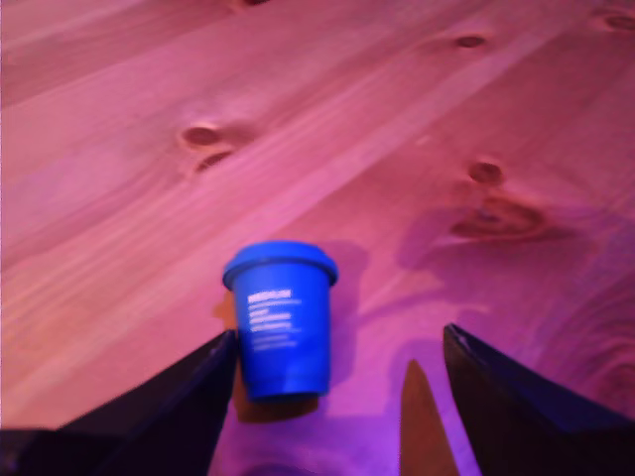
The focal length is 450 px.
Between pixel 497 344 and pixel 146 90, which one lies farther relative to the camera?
pixel 146 90

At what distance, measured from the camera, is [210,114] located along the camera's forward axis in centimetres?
21.3

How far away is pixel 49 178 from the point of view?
0.186 meters

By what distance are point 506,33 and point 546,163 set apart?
0.107m

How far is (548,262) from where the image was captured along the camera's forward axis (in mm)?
171

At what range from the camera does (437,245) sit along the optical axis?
0.569 feet

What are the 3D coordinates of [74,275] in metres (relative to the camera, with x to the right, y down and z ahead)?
(-0.087, 0.012, 0.160)

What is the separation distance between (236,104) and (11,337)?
135 mm

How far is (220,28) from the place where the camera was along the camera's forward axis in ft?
0.838

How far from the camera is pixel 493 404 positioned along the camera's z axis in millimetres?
94

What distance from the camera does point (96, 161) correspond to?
193 millimetres

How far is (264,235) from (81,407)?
8.2cm

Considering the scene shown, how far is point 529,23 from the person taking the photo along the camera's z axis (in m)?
0.271

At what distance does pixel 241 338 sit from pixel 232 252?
4.8 cm

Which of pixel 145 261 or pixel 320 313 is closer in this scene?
pixel 320 313

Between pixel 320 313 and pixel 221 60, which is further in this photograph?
pixel 221 60

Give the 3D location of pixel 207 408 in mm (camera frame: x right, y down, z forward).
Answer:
(-26, 39, 104)

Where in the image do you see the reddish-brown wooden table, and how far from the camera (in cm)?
[397,139], 20.8 cm

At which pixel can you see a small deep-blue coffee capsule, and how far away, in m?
(281,322), 0.123 m
